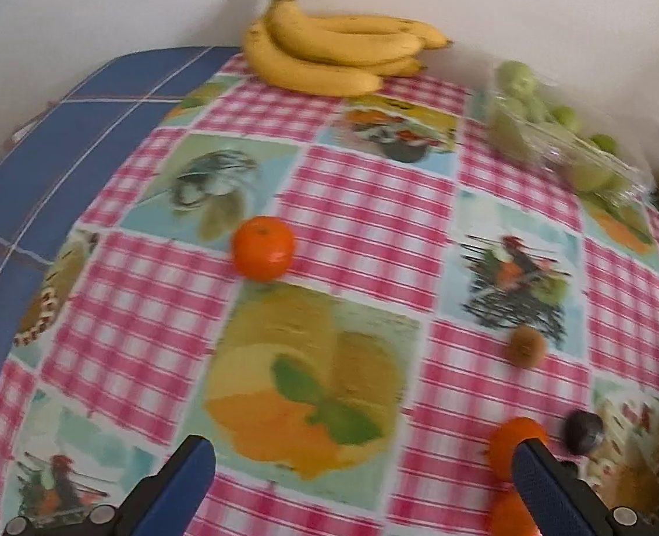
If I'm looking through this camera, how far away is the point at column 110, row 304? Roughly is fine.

around 0.21 metres

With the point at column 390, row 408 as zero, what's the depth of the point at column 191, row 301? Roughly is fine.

around 0.03 metres

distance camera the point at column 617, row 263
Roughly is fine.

around 0.24 metres

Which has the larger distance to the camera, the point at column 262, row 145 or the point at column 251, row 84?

the point at column 251, row 84

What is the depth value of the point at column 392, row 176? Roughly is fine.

around 0.27 metres

